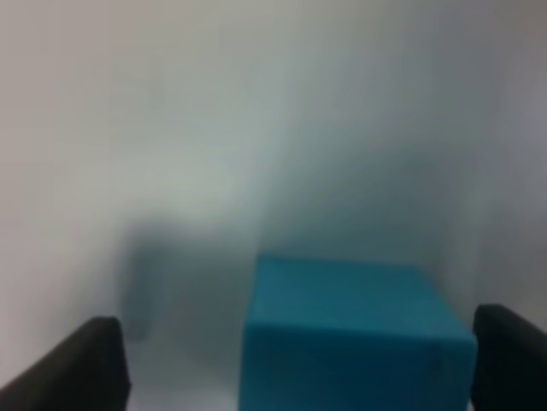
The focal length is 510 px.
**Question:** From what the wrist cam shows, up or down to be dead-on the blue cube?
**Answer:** up

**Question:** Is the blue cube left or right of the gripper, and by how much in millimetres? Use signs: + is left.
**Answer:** -9

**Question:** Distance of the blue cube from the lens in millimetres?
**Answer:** 82

